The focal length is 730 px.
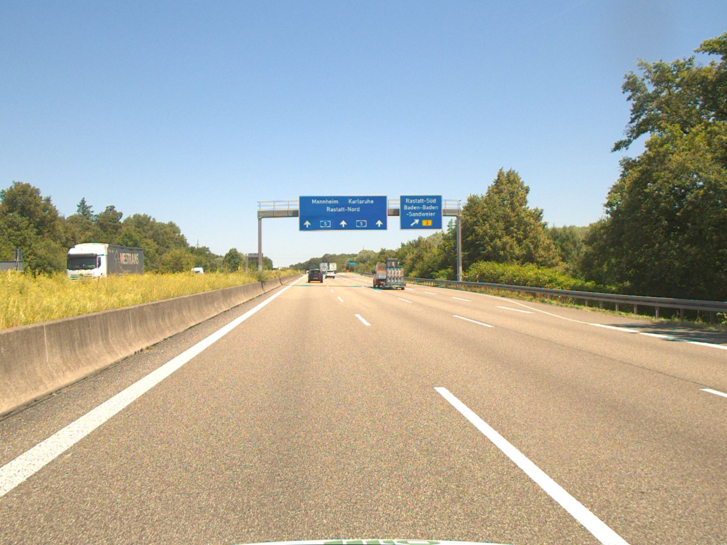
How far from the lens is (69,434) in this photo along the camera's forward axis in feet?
22.1

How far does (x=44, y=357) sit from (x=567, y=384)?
6929 millimetres

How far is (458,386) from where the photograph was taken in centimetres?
1005

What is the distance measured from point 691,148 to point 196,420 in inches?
1362

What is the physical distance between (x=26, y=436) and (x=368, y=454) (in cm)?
318

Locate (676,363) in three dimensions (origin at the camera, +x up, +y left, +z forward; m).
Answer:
(-1.54, -5.53, 13.15)

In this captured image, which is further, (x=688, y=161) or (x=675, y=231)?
(x=675, y=231)

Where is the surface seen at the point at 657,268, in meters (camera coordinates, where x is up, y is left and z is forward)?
(0.20, -14.52, 36.69)

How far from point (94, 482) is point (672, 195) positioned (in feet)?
125

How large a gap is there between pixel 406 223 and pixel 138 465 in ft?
236

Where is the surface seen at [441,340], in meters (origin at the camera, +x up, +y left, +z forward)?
(-1.50, -1.79, 16.98)

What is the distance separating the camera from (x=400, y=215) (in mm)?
63648

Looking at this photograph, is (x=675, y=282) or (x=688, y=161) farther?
(x=675, y=282)

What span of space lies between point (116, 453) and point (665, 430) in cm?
525

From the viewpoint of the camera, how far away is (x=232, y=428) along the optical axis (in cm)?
711

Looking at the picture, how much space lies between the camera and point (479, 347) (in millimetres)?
15701

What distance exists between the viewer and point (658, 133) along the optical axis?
1434 inches

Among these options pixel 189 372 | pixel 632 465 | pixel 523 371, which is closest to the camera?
pixel 632 465

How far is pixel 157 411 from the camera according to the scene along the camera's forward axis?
7.94 m

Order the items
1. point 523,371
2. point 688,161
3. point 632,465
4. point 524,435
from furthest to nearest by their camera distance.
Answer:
point 688,161, point 523,371, point 524,435, point 632,465

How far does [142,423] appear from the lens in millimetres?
7258

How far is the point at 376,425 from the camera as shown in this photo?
741cm

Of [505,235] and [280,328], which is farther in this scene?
[505,235]
